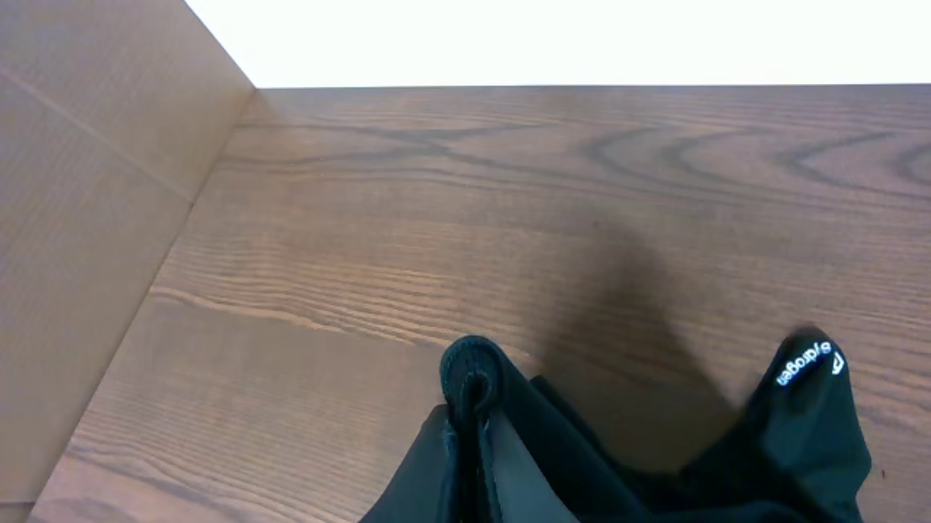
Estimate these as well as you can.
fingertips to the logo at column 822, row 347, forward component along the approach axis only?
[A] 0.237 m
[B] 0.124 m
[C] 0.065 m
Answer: A
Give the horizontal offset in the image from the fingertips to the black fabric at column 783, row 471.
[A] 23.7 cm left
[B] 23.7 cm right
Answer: B
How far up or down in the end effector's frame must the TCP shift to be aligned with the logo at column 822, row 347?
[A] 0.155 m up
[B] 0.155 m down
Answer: B
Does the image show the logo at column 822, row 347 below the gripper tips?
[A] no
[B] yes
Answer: A
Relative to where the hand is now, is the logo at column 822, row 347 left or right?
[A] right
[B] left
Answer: A
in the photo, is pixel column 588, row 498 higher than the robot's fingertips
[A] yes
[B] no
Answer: B
